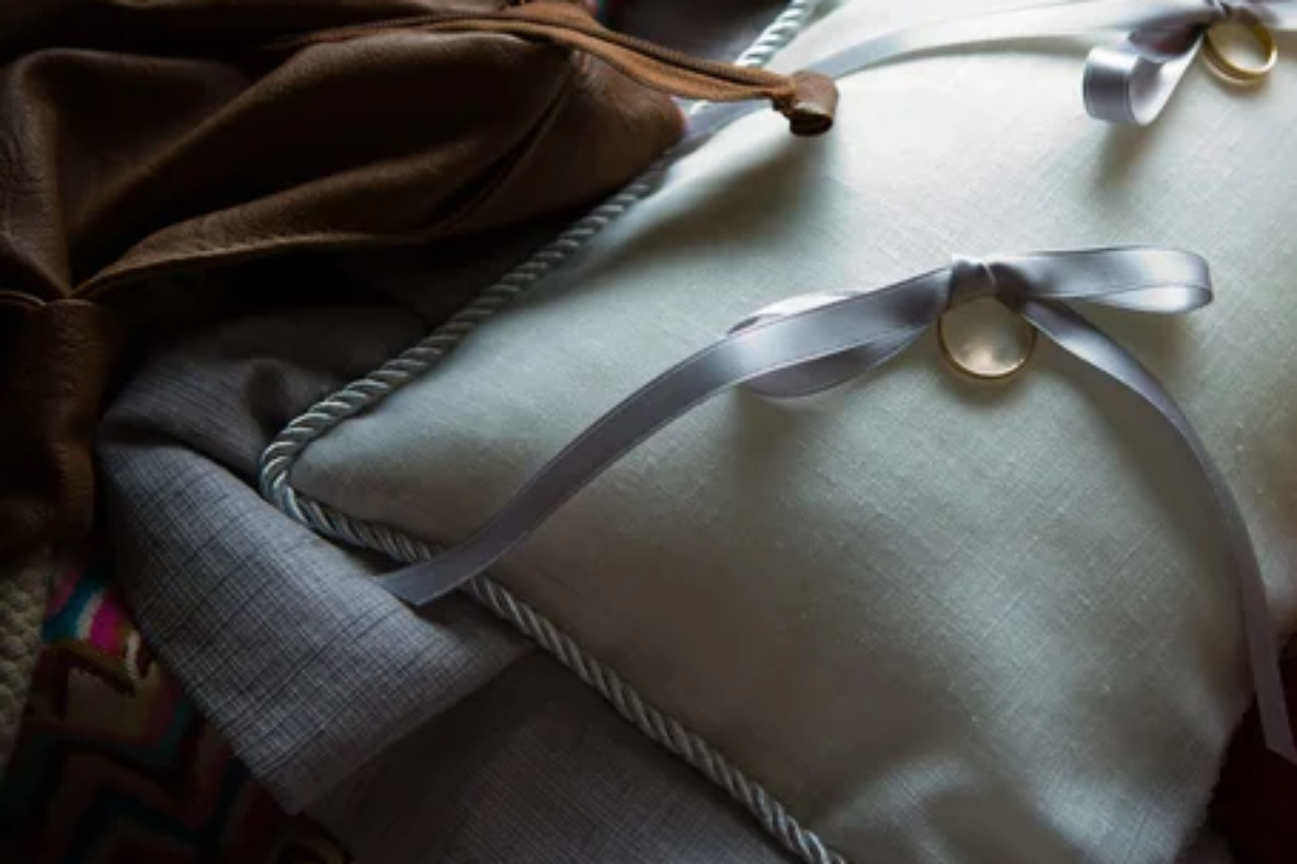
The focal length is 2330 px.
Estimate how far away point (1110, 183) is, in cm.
51.5
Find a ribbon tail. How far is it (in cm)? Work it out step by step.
Location: (671, 403)
Edge pixels: (386, 585), (944, 272)
Size in the image = sqrt((944 - 386)**2 + (585 - 272)**2) = 640 px
True size ~ 13.0 cm
Distance from the camera = focal length * true size / size in the image = 2330 * 13.0 / 640 = 47.3 cm
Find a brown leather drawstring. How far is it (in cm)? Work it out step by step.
Location: (625, 61)
Edge pixels: (283, 44), (836, 101)
Size in the image = sqrt((836 - 283)**2 + (101 - 44)**2) = 556 px
True size ~ 12.1 cm
Distance from the camera = focal length * true size / size in the image = 2330 * 12.1 / 556 = 50.7 cm
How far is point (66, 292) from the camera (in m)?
0.483
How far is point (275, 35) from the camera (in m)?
0.524
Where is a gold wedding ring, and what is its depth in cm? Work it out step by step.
Location: (984, 340)
Edge pixels: (939, 329), (1033, 349)
Size in the image = sqrt((1033 - 939)**2 + (349 - 329)**2) = 96 px
True size ~ 2.0 cm
Distance from the camera = focal length * true size / size in the image = 2330 * 2.0 / 96 = 48.5 cm
